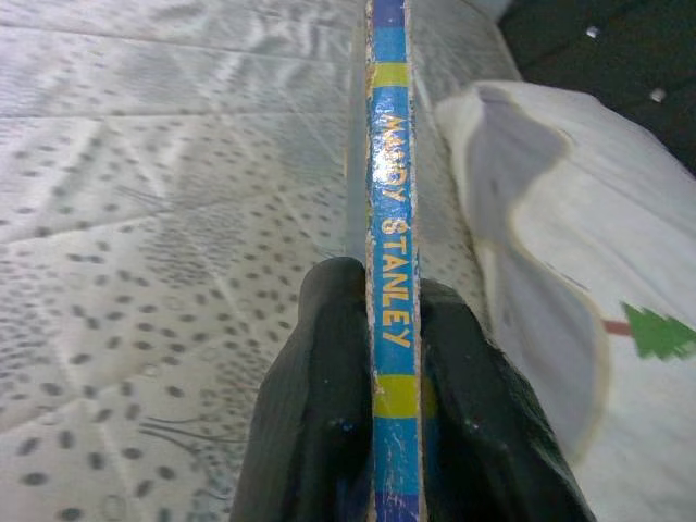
point (x=315, y=20) z distance from camera: 657 millimetres
depth reading for point (x=99, y=263): 269 millimetres
depth at point (x=255, y=109): 447 millimetres
